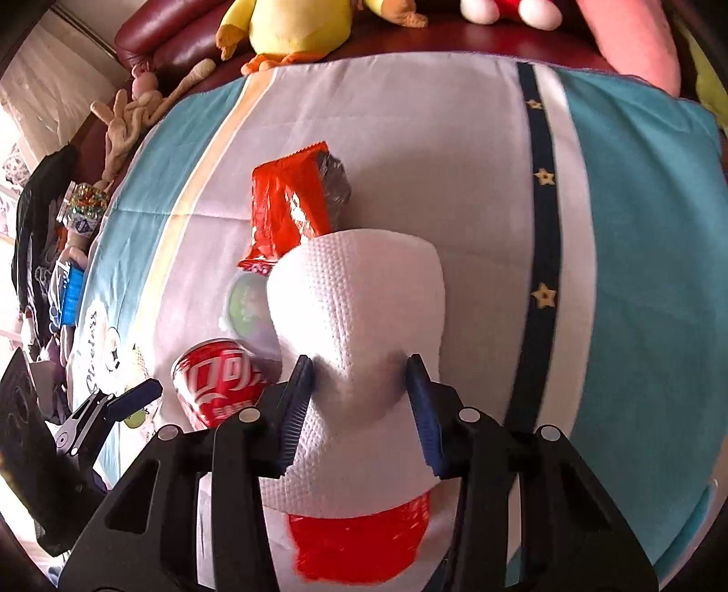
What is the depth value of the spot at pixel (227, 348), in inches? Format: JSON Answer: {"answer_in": 5.8}
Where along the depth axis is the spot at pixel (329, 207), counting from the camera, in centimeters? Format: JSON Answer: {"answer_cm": 16.5}
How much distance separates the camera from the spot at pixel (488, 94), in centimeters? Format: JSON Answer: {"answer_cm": 18.5}
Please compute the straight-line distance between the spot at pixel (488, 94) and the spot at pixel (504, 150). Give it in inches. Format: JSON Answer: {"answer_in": 3.0}
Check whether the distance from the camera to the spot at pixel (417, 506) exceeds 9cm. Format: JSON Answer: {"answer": true}
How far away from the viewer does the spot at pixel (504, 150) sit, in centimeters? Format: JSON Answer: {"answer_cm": 16.9}
